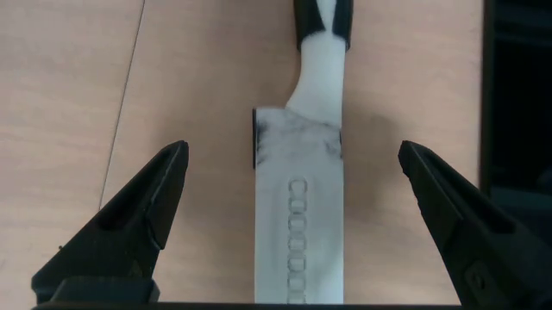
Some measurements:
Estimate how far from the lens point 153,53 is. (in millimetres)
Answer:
172mm
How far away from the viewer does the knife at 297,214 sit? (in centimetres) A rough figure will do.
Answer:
14cm
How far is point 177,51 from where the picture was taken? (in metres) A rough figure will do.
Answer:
0.17m
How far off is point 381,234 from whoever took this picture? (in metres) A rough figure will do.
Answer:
0.16m
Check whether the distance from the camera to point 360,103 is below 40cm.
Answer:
yep
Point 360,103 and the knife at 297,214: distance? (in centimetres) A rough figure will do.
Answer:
8cm
